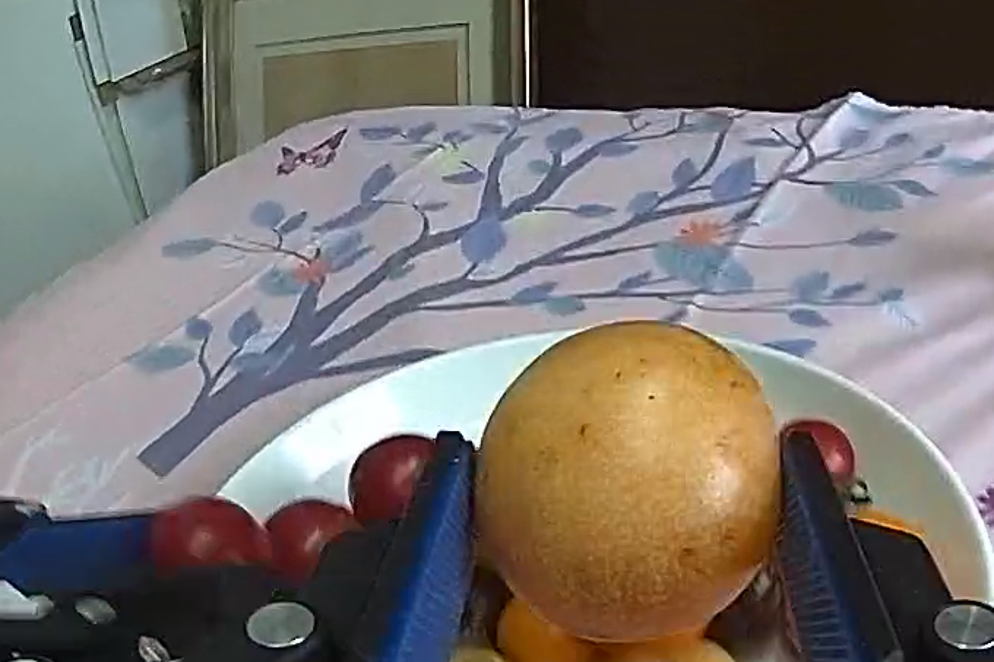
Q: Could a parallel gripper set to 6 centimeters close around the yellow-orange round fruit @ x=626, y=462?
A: yes
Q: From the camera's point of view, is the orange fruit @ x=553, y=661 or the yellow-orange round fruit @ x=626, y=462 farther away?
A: the orange fruit
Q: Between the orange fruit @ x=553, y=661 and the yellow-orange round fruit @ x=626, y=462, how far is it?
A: 0.150 meters
